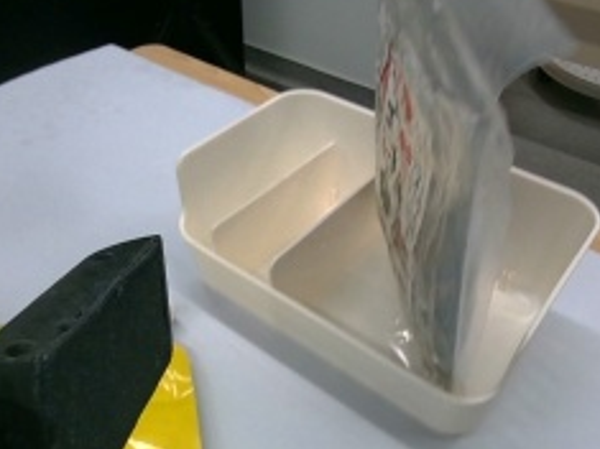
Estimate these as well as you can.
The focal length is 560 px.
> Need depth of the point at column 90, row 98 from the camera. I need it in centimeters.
59.3
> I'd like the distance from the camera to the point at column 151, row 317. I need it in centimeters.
8.9
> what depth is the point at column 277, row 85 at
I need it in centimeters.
187.3
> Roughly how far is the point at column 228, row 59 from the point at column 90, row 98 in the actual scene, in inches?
43.3
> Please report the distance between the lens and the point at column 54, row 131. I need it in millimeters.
545
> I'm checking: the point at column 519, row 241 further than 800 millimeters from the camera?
No.
